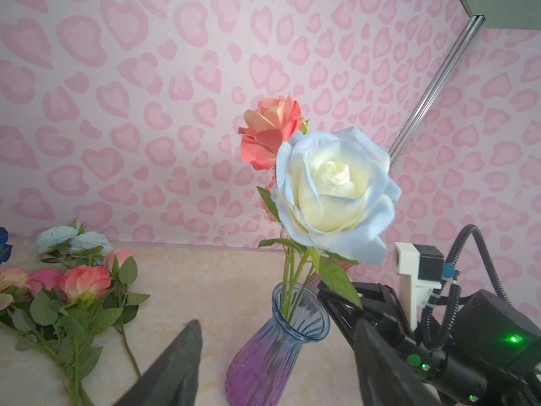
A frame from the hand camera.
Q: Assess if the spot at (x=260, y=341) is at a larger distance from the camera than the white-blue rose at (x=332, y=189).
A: Yep.
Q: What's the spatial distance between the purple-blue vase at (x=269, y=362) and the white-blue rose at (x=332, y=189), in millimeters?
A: 308 millimeters.
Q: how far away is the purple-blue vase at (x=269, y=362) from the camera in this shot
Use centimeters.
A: 34.4 centimeters.
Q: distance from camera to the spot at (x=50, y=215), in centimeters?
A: 52.2 centimeters.
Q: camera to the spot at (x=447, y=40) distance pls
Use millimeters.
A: 756 millimeters.
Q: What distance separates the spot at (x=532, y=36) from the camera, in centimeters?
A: 63.7 centimeters.
